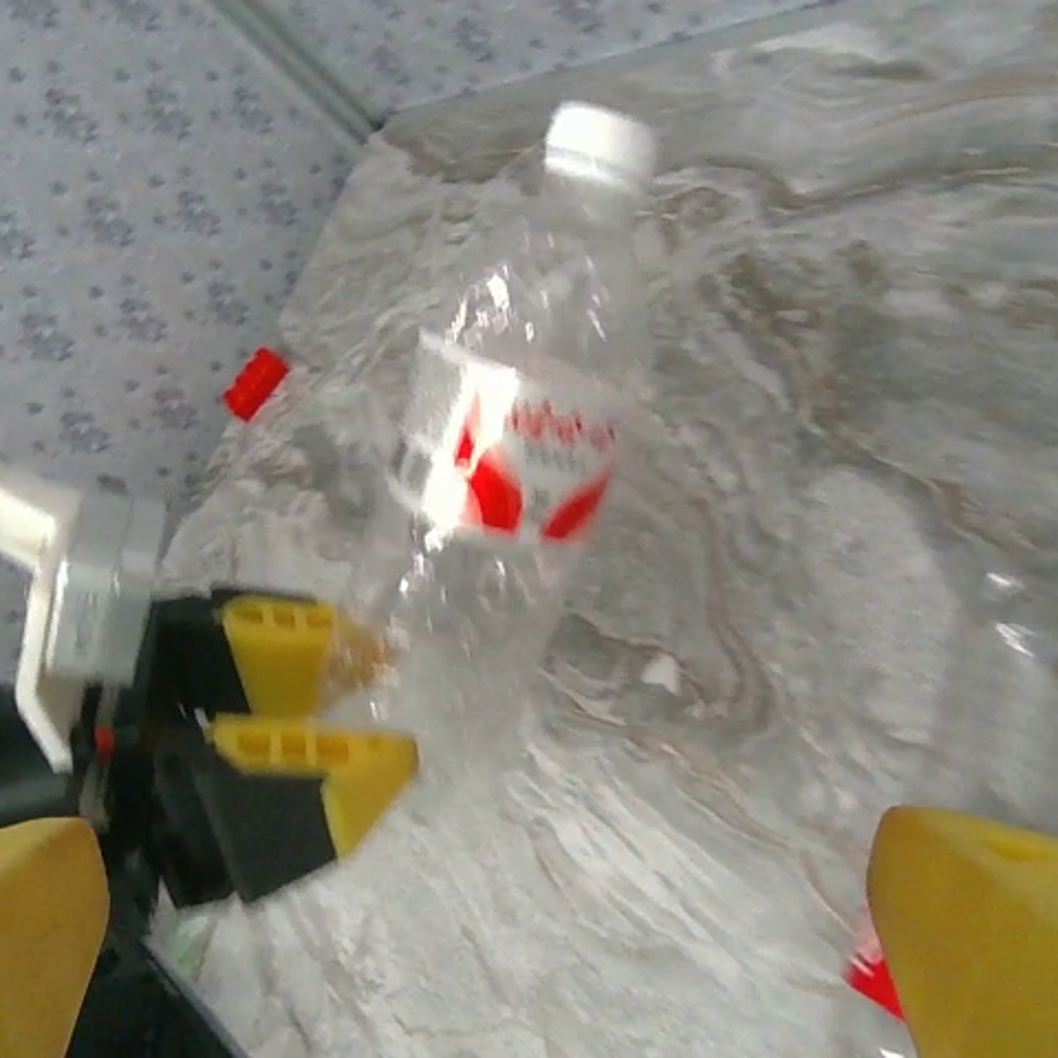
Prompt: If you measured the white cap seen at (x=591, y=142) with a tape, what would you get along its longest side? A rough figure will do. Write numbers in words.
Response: three centimetres

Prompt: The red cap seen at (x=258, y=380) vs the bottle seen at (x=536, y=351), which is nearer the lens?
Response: the bottle

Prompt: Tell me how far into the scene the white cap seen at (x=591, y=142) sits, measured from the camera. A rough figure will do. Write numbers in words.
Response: twenty-three centimetres

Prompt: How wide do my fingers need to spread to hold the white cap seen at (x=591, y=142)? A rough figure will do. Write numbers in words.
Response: two centimetres

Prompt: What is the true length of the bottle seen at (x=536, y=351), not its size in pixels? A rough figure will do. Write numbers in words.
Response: nineteen centimetres

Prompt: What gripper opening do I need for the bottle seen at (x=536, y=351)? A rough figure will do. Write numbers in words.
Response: six centimetres

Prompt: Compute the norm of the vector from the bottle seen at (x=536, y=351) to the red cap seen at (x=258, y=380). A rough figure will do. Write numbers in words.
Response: fifty-eight centimetres

